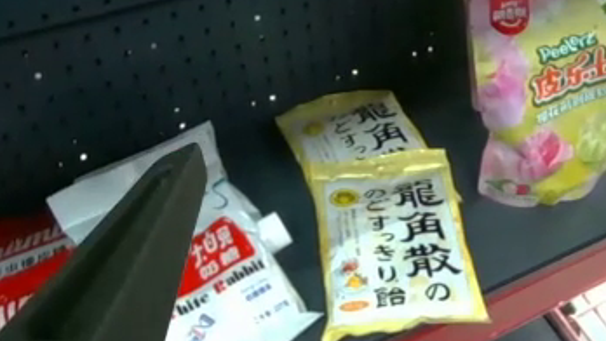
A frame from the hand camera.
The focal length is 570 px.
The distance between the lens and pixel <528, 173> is 49.1 cm.
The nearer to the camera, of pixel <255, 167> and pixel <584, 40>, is pixel <584, 40>.
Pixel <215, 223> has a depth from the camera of 48.3 cm.
